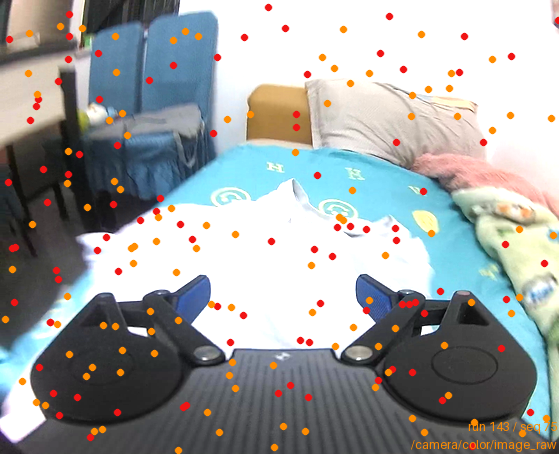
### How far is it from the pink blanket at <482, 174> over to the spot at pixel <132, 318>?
72.1 cm

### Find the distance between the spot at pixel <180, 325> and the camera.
6.7 cm

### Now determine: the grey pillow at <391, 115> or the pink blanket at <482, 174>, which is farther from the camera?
the grey pillow

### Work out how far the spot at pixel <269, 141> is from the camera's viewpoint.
82.7 cm

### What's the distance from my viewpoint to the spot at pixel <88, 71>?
97.2 cm

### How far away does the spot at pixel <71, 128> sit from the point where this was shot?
45.6 cm

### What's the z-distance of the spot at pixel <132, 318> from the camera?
7.6 cm

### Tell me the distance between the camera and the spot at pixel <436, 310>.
7.7 cm

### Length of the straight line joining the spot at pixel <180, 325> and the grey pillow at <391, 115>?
83.9 cm

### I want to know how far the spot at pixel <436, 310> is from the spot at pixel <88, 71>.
167.8 cm

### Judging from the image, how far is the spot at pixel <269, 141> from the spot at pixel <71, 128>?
60.6 cm

